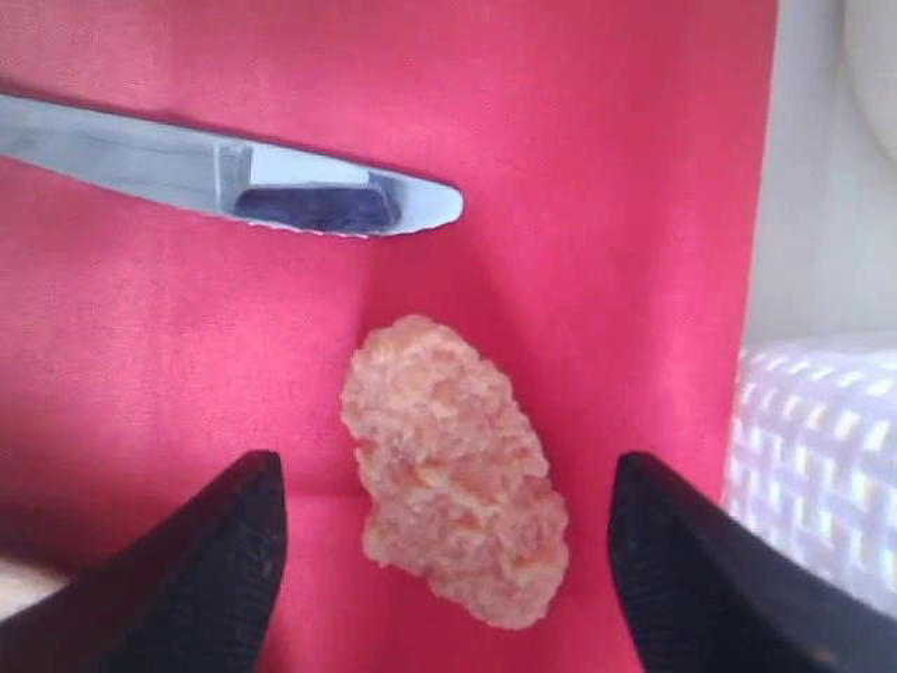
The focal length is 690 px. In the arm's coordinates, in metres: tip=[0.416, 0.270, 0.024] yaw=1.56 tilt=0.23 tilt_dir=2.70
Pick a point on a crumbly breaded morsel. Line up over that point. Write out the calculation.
Crumbly breaded morsel: at (450, 468)
Spot straight below the gripper: (444, 471)
Gap right in the image ≈ 0.002 m
Gap up in the image ≈ 0.000 m
Image right, in the arm's axes = (cos(yaw), sin(yaw)) = (cos(1.56), sin(1.56)) = (0.011, 1.000)
Image up, in the arm's axes = (-sin(yaw), cos(yaw)) = (-1.000, 0.011)
Move = gap right * image right + gap up * image up = 0.002 * (0.011, 1.000) + 0.000 * (-1.000, 0.011) = (0.000, 0.002) m
Target = tip + move = (0.416, 0.270) + (0.000, 0.002) = (0.416, 0.272) m
Distance to move = sqrt(0.000^2 + 0.002^2) = 0.002 m
Already lined up (within 0.02 m)? 0.002 < 0.02, so yes
